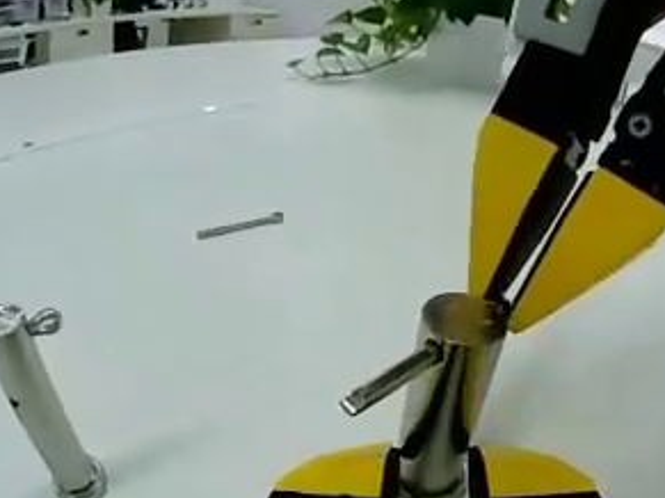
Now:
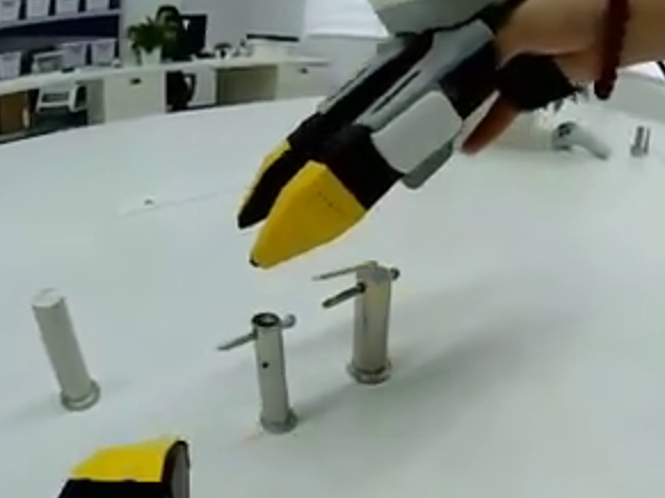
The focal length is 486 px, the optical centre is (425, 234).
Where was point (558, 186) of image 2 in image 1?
hidden
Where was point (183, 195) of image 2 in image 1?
[70, 136]
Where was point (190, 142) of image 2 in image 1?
[104, 81]
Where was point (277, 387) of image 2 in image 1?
[49, 448]
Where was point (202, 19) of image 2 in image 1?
out of view
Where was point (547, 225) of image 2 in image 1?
hidden
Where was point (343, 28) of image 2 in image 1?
out of view
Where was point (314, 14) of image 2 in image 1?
out of view
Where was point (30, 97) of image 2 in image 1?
out of view
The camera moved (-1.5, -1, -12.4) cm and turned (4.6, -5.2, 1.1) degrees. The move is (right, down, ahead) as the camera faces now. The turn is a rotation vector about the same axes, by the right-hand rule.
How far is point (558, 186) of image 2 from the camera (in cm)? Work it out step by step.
Match in image 1: hidden, so can't triangulate
Depth: about 68.5 cm
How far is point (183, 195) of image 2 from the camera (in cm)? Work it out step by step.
Match in image 1: (70, 136)
Lens distortion: too large to triangulate
Depth: about 51.0 cm
